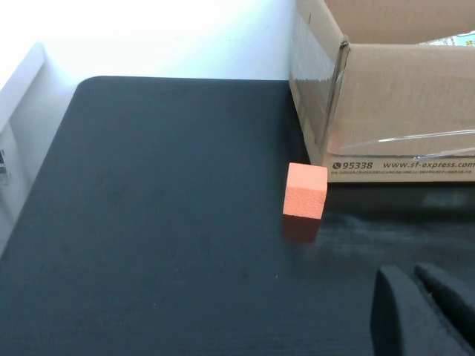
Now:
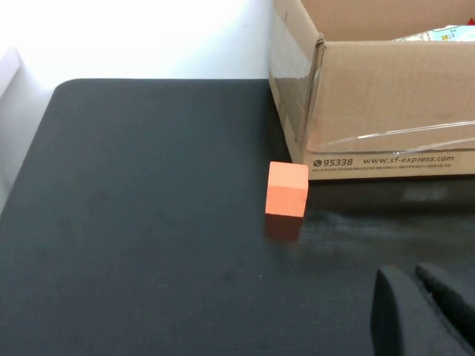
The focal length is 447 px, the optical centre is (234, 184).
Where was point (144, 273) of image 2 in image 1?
[161, 268]
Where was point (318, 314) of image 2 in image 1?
[333, 316]
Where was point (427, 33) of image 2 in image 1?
[452, 38]
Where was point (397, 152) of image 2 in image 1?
[418, 157]
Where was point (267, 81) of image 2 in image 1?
[287, 82]
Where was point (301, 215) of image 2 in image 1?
[319, 217]
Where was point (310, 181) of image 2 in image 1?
[329, 183]
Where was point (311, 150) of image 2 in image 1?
[331, 153]
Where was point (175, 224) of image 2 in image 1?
[193, 221]
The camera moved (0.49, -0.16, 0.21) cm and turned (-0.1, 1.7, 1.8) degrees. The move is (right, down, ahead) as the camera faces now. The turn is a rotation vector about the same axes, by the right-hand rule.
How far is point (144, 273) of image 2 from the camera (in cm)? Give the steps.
Match in image 1: (161, 268)
Lens distortion: small
Without the rotation = (161, 268) rotated by (0.1, -1.7, -1.8) degrees = (150, 270)
Parallax in x = 150 - 144 = 6 px, too small to triangulate
Depth by eye ≈ 37.1 cm
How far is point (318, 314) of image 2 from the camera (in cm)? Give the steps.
Match in image 1: (333, 316)
Lens distortion: small
Without the rotation = (333, 316) rotated by (0.1, -1.7, -1.8) degrees = (323, 311)
Parallax in x = 323 - 318 = 5 px, too small to triangulate
Depth by eye ≈ 34.6 cm
